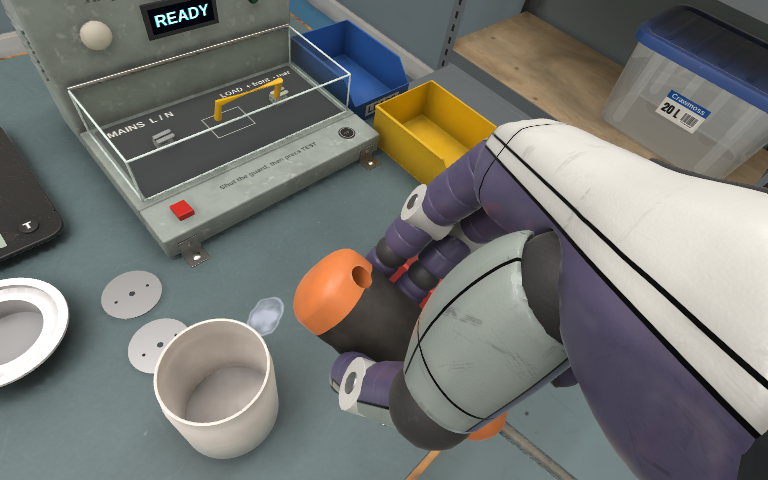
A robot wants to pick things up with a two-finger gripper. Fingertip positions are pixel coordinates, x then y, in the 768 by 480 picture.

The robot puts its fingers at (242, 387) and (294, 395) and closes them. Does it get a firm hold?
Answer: Yes

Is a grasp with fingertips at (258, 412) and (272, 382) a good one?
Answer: No

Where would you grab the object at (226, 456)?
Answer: [[150, 419], [187, 400]]

